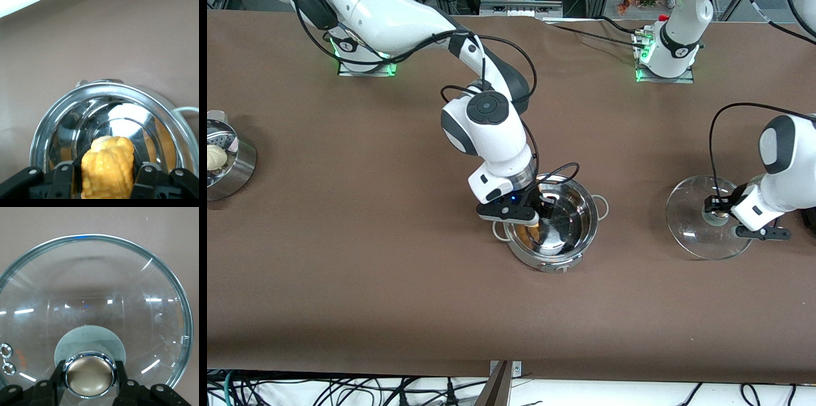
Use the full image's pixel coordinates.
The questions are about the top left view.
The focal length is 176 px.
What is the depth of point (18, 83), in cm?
46.0
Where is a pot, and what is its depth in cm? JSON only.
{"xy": [113, 122], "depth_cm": 32.1}
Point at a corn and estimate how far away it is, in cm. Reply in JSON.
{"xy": [108, 167], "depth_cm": 11.9}
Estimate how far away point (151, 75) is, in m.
0.354
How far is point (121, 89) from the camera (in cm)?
23.1
